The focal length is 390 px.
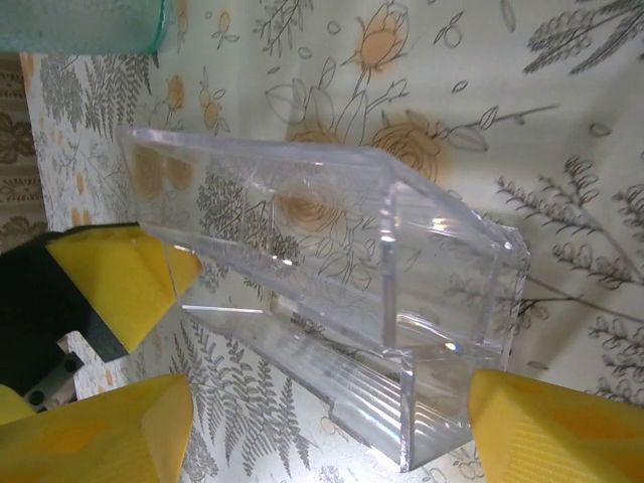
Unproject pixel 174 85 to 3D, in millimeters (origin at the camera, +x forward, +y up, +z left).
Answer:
(217, 87, 84)

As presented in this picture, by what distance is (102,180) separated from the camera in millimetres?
329

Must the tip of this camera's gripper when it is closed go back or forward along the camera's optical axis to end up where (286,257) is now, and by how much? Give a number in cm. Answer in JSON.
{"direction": "forward", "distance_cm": 7.5}

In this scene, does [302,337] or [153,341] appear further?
[153,341]

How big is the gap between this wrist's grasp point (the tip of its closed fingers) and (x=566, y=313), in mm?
61

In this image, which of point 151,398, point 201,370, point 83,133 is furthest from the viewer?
point 83,133

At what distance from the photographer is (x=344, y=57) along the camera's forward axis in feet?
0.435

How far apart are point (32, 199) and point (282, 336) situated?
560 millimetres

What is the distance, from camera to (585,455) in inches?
2.21

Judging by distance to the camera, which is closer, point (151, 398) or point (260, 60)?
point (151, 398)

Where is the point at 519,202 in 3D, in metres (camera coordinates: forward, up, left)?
(0.100, 0.010, -0.050)

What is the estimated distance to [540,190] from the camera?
96 millimetres

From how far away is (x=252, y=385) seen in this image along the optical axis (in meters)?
0.209

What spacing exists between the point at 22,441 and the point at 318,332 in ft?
0.375

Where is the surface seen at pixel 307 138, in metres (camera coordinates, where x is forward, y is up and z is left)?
(0.150, 0.039, 0.007)

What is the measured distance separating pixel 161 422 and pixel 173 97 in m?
0.191

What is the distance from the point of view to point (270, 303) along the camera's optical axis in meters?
0.182

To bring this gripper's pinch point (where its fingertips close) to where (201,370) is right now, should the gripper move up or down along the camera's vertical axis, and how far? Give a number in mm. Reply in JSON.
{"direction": "down", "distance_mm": 47}

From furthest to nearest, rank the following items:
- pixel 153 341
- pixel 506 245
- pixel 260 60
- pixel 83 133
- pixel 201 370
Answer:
pixel 83 133 > pixel 153 341 > pixel 201 370 > pixel 260 60 > pixel 506 245

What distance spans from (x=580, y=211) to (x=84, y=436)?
0.112m

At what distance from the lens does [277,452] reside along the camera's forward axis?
7.92 inches

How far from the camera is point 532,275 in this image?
0.100 m

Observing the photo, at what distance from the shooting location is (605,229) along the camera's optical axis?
8.8cm

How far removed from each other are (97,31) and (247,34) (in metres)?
0.085

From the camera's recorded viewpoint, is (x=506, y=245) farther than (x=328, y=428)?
No

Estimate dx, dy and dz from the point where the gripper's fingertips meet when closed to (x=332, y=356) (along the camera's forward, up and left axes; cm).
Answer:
(7.3, -1.3, -0.2)

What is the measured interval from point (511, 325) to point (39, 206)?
0.657 m
